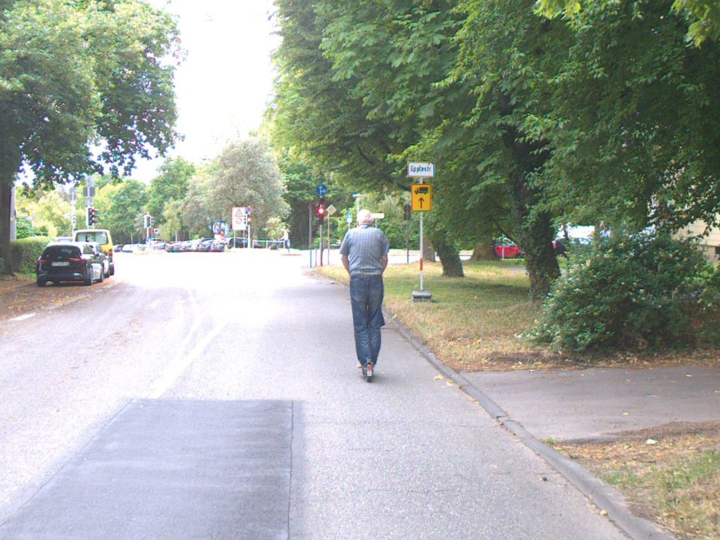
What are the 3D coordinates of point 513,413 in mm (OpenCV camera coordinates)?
(1421, 1263, 9472)

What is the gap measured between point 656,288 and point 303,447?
6447 mm

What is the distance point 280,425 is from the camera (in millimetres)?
8629

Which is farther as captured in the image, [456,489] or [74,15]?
[74,15]

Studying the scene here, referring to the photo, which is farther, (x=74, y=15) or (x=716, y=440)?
(x=74, y=15)

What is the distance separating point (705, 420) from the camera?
8705mm

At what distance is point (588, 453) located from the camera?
7838 mm

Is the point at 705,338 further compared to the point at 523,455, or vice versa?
the point at 705,338

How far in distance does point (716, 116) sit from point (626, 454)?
677 centimetres

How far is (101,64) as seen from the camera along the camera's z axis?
2371cm

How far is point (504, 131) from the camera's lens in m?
18.1

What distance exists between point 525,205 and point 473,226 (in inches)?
240

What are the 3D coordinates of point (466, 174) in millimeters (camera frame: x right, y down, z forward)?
(2470, -2111, 23436)

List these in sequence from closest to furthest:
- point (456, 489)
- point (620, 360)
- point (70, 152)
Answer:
point (456, 489), point (620, 360), point (70, 152)

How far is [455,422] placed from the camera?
8.97m

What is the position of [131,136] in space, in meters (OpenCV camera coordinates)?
(-7.32, -4.08, 31.87)

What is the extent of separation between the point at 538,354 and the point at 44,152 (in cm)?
1801

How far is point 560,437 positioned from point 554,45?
6.37 m

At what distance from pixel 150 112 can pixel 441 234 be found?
11.7 m

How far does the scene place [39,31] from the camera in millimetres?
21365

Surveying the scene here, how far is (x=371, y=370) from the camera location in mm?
11418

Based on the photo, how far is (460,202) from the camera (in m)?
23.9

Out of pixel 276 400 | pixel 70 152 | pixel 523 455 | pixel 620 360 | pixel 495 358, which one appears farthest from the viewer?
pixel 70 152
